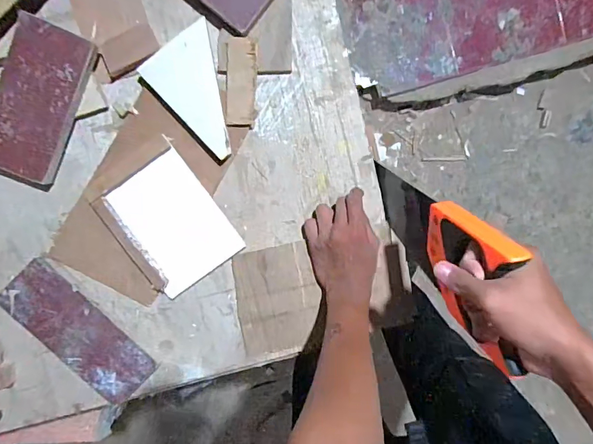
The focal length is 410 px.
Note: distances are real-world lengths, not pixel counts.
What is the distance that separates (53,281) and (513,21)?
1.239m

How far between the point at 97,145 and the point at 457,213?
0.468 m

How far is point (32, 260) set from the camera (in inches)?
22.25

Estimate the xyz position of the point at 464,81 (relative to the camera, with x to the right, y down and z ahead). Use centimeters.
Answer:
(47.1, -39.3, 114.1)

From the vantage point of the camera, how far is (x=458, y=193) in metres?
1.270

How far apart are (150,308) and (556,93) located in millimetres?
1262

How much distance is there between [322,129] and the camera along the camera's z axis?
0.570 metres

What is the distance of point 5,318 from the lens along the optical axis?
0.580m

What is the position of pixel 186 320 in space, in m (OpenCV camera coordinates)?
(-0.157, 0.140, 0.593)

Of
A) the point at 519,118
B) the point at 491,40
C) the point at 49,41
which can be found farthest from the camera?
the point at 519,118

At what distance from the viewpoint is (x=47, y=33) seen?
520 millimetres

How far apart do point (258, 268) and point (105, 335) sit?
0.230m

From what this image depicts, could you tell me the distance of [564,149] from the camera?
125.4cm

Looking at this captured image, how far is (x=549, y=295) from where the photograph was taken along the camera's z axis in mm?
329

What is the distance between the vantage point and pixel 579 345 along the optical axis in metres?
0.303

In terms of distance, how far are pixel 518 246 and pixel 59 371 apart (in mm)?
609

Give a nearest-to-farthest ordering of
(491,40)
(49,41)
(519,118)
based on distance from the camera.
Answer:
(49,41)
(491,40)
(519,118)

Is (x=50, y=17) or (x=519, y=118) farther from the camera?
(x=519, y=118)

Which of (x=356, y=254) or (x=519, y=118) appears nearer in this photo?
(x=356, y=254)

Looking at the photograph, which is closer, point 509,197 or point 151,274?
point 151,274

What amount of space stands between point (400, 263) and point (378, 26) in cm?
79.1

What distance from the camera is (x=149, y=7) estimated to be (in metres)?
0.547

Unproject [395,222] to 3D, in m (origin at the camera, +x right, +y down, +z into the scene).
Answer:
(0.141, 0.001, 0.581)
